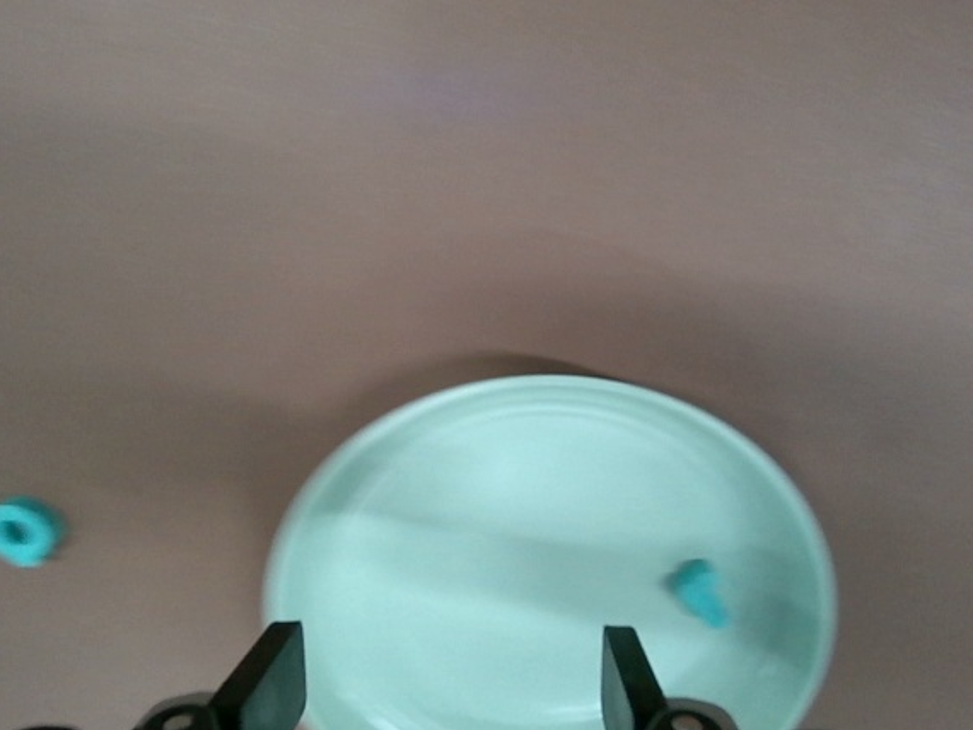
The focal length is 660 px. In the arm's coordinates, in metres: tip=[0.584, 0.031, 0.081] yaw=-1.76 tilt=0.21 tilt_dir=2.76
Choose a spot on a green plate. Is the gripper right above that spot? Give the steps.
Green plate: at (514, 531)
Going straight down, the gripper lands at: (477, 504)
Gap right in the picture ≈ 0.013 m
Gap up in the picture ≈ -0.012 m
Picture right, in the arm's axes = (cos(yaw), sin(yaw)) = (cos(-1.76), sin(-1.76)) = (-0.188, -0.982)
Picture up, in the arm's axes = (-sin(yaw), cos(yaw)) = (0.982, -0.188)
Move = gap right × picture right + gap up × picture up = 0.013 × (-0.188, -0.982) + (-0.012) × (0.982, -0.188) = (-0.014, -0.011) m
New position = tip + move = (0.584, 0.031) + (-0.014, -0.011) = (0.570, 0.020) m
Distance to move = √((-0.014)² + (-0.011)²) = 0.018 m
Lined up (within 0.02 m)? 0.018 < 0.02, so yes
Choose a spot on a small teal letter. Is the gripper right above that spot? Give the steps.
Small teal letter: at (700, 590)
Going straight down, the gripper lands at: (477, 504)
Gap right in the picture ≈ 0.082 m
Gap up in the picture ≈ -0.034 m
Picture right, in the arm's axes = (cos(yaw), sin(yaw)) = (cos(-1.76), sin(-1.76)) = (-0.188, -0.982)
Picture up, in the arm's axes = (-sin(yaw), cos(yaw)) = (0.982, -0.188)
Move = gap right × picture right + gap up × picture up = 0.082 × (-0.188, -0.982) + (-0.034) × (0.982, -0.188) = (-0.049, -0.074) m
New position = tip + move = (0.584, 0.031) + (-0.049, -0.074) = (0.535, -0.043) m
Distance to move = √((-0.049)² + (-0.074)²) = 0.089 m
Lined up (within 0.02 m)? 0.089 ≥ 0.02, so no
